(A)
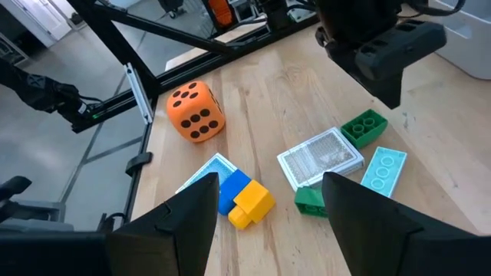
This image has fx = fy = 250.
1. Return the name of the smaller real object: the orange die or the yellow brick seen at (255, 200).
yellow brick
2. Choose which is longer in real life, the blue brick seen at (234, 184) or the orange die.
orange die
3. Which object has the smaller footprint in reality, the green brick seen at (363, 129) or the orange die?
green brick
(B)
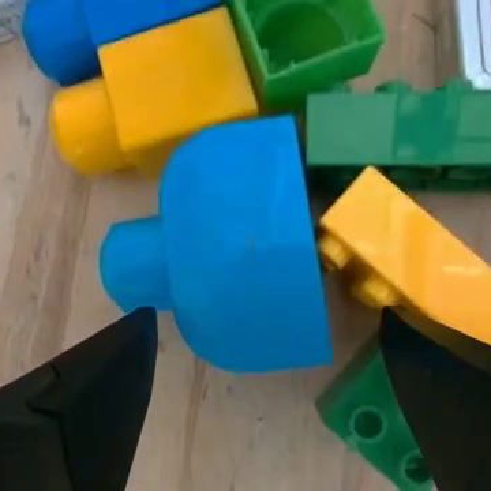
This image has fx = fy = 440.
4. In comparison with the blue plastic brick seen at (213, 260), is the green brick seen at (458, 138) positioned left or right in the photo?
right
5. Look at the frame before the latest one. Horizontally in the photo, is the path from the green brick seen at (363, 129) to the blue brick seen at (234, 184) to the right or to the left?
left
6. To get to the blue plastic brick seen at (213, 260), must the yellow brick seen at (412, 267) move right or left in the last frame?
left
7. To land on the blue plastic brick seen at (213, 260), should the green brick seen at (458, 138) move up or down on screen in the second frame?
down
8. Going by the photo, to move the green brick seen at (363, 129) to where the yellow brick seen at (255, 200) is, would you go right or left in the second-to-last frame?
left
